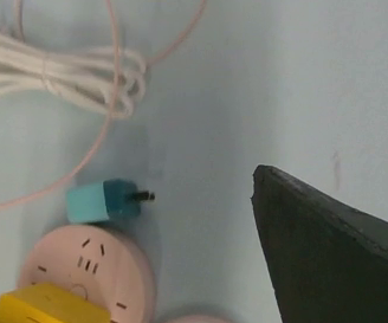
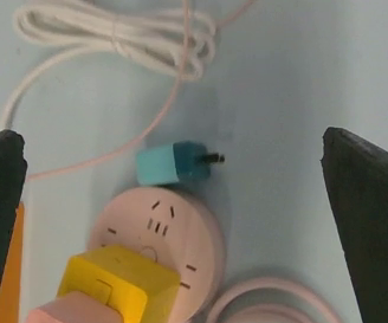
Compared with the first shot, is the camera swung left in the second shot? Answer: Yes.
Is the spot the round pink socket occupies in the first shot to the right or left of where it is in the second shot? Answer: Left.
